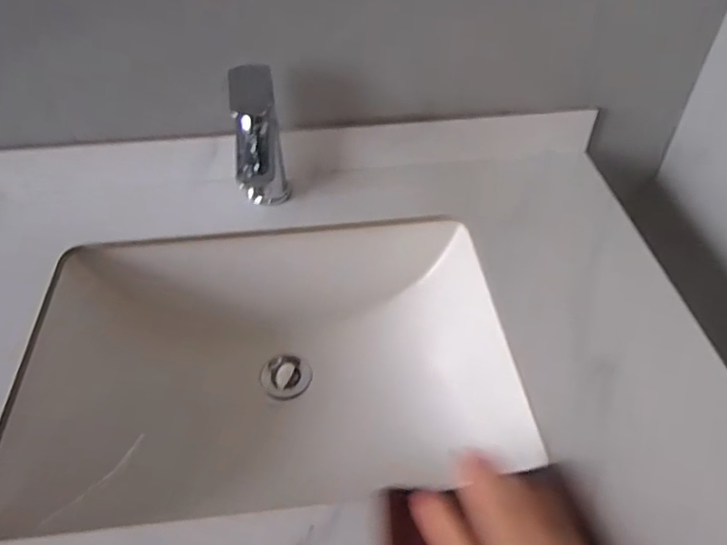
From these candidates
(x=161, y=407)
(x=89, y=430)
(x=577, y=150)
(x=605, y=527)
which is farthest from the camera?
(x=577, y=150)

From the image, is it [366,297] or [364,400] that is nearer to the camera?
[364,400]

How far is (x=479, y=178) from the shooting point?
2.411 feet

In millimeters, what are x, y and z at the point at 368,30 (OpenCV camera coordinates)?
(6, -297, 689)

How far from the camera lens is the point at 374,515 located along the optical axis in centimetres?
42.2

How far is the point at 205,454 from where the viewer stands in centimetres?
60.7

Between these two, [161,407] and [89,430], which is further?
[161,407]

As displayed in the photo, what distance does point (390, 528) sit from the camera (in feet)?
1.37

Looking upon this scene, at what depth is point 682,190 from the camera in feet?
2.42

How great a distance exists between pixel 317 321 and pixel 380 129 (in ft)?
0.82

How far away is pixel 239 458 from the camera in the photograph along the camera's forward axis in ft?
2.10

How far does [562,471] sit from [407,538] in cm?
12.5

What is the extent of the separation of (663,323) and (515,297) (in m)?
0.13

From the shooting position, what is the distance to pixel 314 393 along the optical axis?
0.67 m

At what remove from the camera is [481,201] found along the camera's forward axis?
74.0 cm

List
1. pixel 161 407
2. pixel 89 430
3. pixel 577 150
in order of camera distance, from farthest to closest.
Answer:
pixel 577 150 → pixel 161 407 → pixel 89 430

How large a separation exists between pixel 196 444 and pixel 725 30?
28.70 inches

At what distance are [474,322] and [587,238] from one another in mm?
168

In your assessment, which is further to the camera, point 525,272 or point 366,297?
point 366,297

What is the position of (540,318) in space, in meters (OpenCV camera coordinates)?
(0.170, 0.043, 0.558)

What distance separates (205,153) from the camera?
2.146 ft

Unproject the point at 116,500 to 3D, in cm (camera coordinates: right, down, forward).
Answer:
(-21.9, 20.1, 52.5)

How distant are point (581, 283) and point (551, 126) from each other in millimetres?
230
